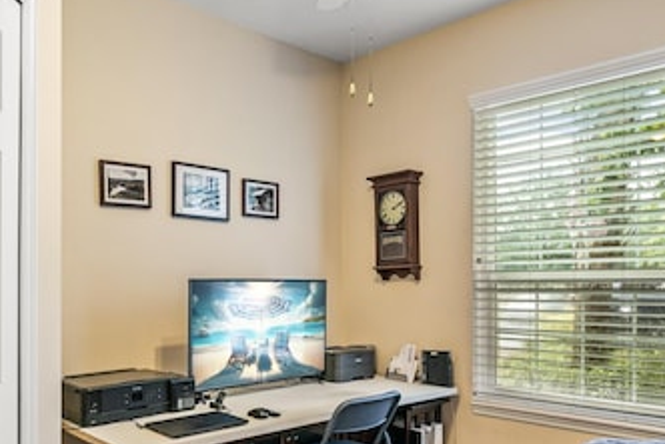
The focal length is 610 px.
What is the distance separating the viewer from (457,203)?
11.8 ft

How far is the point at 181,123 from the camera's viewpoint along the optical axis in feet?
10.9

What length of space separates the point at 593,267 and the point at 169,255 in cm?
217

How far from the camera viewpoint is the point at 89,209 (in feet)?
9.57

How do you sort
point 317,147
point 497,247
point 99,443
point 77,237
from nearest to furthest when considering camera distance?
point 99,443 → point 77,237 → point 497,247 → point 317,147

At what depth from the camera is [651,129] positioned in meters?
2.91

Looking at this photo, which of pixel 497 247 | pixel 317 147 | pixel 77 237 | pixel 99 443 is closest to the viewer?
pixel 99 443

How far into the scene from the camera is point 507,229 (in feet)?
11.1

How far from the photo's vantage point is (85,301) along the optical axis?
9.36 feet

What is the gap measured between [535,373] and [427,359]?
606 mm

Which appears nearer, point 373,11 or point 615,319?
point 615,319

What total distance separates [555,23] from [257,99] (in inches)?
66.1

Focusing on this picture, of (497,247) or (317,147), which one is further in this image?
(317,147)

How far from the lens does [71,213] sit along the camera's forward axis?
112 inches

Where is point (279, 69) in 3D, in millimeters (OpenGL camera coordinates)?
(-331, 927, -3860)

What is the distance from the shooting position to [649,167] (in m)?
2.90

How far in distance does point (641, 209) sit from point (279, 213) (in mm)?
1973

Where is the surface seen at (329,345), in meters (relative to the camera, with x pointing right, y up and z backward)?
(-0.02, -0.83, -4.01)

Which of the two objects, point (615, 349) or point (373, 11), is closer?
point (615, 349)

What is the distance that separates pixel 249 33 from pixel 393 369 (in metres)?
2.20

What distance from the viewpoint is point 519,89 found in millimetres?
3354

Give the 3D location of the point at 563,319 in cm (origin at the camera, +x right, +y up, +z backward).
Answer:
(119, -51, -313)

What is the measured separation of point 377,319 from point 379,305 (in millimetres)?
93
